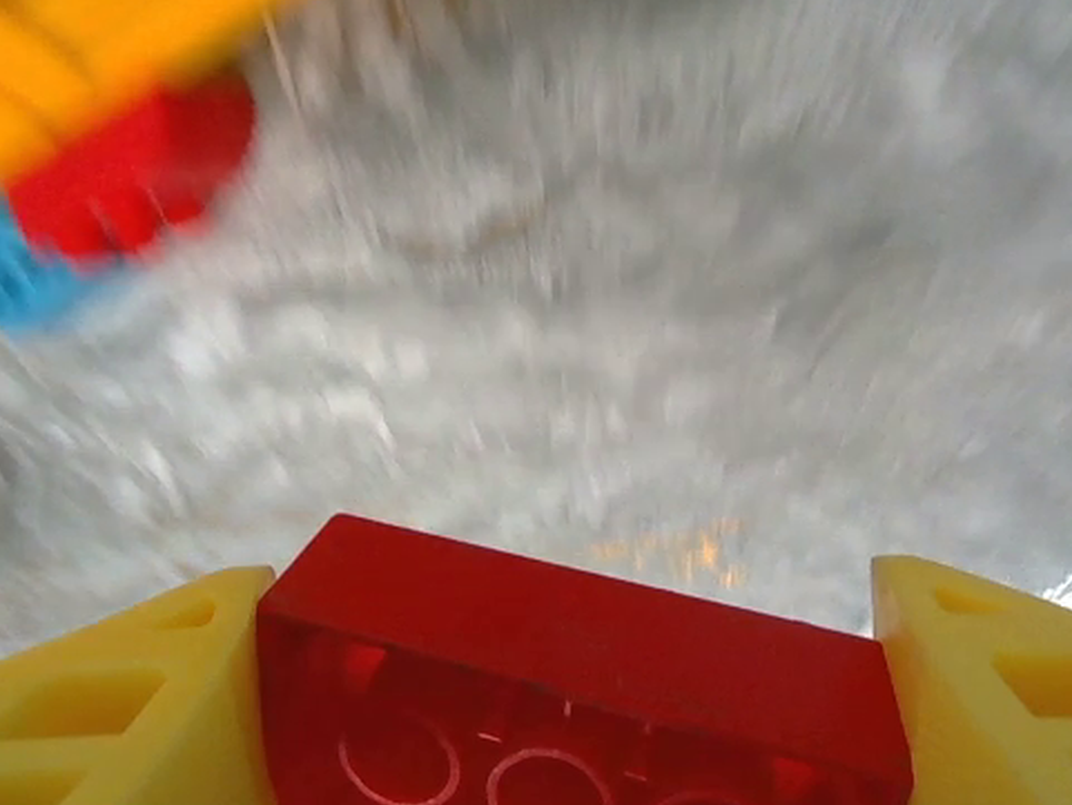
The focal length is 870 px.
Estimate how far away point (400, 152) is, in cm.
19.2
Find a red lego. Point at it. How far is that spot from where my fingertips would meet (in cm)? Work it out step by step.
Where the fingertips would meet: at (574, 616), depth: about 9.3 cm
Red lego: at (451, 681), depth: about 8.2 cm
Ahead = object depth - fingertip depth = 8.2 - 9.3 = -1.1 cm
Right of the fingertips: about -1.2 cm
Down from the fingertips: about 0.2 cm
Straight-line distance = sqrt(ahead^2 + right^2 + down^2) = sqrt((-1.1)^2 + (-1.2)^2 + 0.2^2) = 1.6 cm
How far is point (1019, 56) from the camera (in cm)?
15.4
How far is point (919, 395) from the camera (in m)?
0.164
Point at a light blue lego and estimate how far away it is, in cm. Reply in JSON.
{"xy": [30, 291], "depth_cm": 20.3}
